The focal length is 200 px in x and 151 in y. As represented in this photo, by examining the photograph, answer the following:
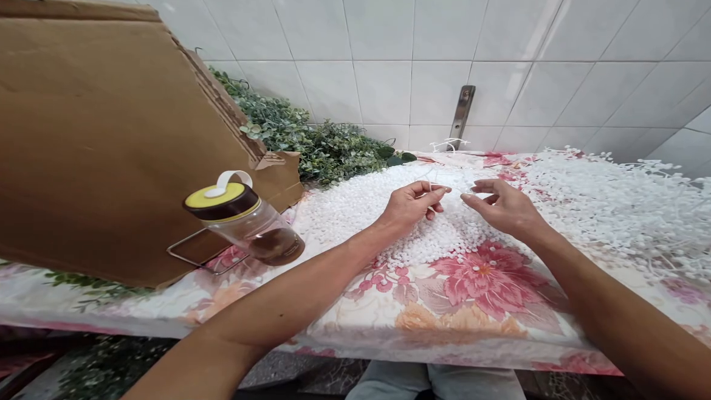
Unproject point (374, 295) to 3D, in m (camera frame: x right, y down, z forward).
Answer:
(0.032, 0.183, 0.291)

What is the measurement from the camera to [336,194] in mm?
468

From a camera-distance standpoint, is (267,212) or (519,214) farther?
(267,212)

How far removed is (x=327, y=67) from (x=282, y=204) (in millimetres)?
461

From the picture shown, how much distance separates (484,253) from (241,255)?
431 mm

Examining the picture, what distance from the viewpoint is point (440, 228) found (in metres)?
0.338

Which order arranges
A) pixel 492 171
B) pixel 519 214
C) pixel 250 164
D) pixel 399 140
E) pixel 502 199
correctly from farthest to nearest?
pixel 399 140, pixel 492 171, pixel 250 164, pixel 502 199, pixel 519 214

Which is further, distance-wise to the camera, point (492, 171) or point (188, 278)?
point (492, 171)

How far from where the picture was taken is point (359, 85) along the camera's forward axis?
0.525 meters

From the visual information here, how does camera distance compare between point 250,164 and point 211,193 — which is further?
point 250,164

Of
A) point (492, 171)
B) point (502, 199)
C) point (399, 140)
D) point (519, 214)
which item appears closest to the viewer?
point (519, 214)

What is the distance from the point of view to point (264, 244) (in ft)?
1.219

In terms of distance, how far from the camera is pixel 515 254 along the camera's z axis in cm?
28.9

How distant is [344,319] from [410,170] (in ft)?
1.314

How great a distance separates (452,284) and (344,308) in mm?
162

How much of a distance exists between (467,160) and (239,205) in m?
0.575

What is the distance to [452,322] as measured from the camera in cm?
23.8

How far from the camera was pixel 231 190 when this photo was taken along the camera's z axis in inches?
10.75

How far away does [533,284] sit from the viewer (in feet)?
0.808

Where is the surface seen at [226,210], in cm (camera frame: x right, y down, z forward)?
(-14.1, 1.5, 26.9)

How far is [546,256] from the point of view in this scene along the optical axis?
20.5 cm

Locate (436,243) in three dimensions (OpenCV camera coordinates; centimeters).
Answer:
(14.4, 10.1, 32.2)

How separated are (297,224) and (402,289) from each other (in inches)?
10.47
